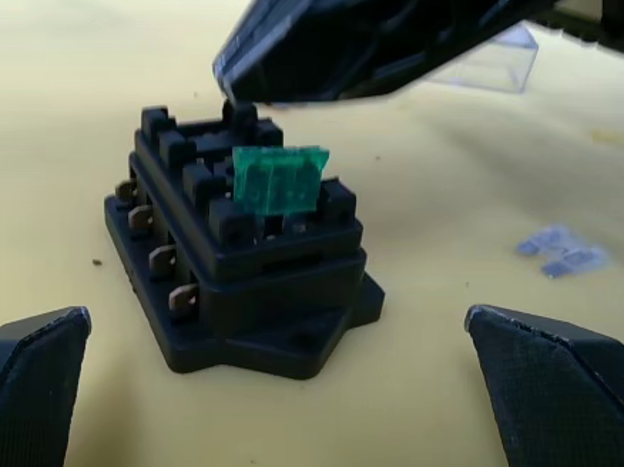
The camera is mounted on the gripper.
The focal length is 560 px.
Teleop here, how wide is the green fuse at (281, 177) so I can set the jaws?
approximately 0.018 m
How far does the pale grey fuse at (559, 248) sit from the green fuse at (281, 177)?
approximately 0.103 m
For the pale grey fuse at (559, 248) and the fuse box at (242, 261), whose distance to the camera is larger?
the pale grey fuse
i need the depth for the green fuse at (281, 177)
approximately 0.107 m
